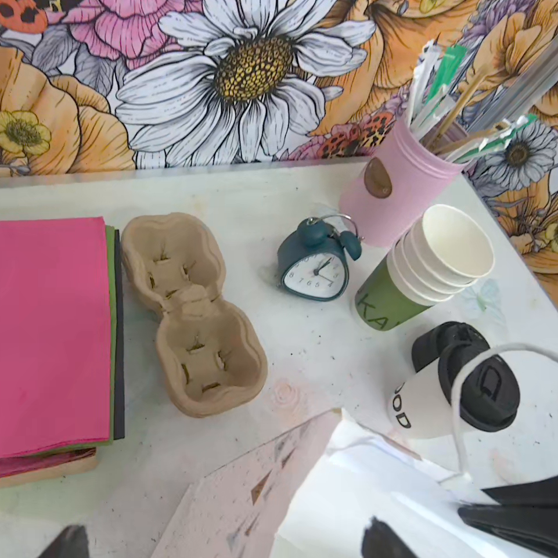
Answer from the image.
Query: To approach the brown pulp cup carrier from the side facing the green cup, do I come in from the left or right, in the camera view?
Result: Right
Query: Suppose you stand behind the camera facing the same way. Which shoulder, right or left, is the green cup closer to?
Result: Right
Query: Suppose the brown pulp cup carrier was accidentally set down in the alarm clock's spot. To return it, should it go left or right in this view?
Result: Left
